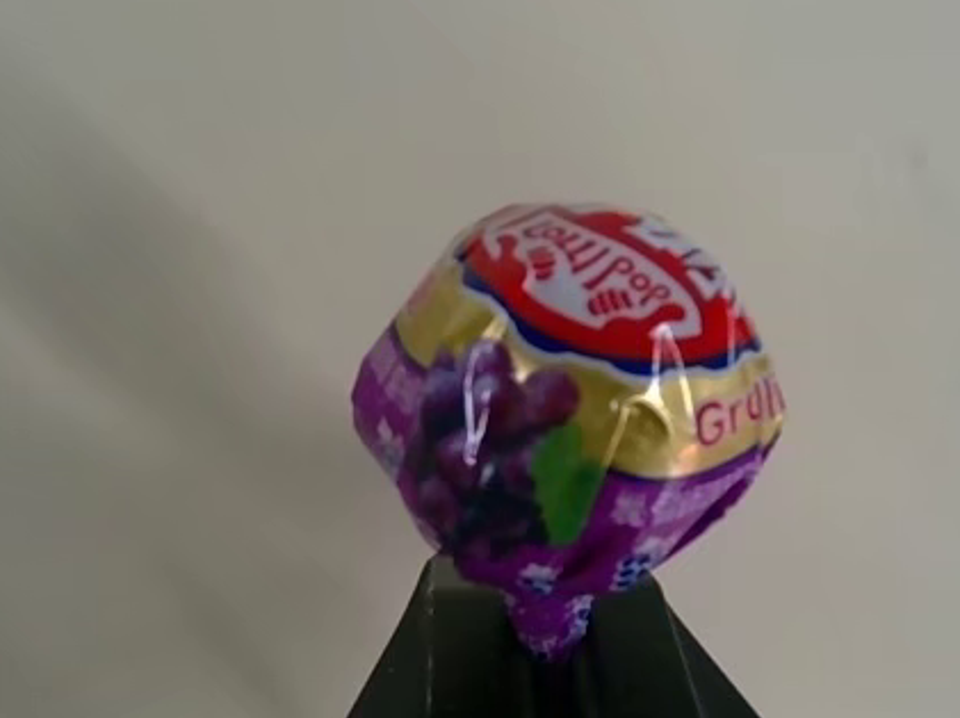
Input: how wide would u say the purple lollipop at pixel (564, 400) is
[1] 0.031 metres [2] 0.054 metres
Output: 1
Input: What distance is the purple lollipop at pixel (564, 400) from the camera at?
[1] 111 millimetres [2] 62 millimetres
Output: 2
